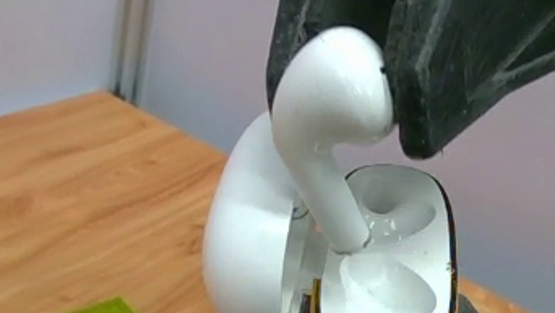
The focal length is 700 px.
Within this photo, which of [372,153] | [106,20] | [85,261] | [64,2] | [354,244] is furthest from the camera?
[106,20]

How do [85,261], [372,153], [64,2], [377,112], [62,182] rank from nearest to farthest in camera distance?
[377,112], [85,261], [62,182], [372,153], [64,2]

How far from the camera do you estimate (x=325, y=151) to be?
0.311 feet

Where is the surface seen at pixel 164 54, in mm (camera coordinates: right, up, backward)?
(-134, 123, -912)

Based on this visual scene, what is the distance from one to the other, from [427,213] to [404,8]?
0.146 ft

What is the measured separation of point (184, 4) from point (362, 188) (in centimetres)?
77.8

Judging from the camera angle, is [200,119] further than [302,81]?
Yes

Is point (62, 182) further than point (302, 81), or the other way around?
point (62, 182)

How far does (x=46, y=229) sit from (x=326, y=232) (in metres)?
0.57

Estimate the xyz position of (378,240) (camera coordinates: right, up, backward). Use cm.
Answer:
(1.7, -1.4, -11.5)

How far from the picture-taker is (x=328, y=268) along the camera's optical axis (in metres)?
0.11

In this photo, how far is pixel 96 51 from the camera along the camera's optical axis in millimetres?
897

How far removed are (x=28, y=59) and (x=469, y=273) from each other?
0.53 metres

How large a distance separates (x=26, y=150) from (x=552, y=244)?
1.777ft

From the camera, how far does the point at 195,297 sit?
1.945ft

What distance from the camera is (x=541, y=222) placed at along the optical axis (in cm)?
69.2

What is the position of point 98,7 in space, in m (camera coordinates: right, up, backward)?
(-0.201, 0.169, -0.871)

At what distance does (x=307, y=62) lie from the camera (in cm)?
8.7

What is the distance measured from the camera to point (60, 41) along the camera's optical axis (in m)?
0.84

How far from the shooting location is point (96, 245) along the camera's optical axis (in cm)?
63.1

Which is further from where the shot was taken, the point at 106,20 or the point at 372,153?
the point at 106,20

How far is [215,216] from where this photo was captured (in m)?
0.10

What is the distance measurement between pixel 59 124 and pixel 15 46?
8.9cm
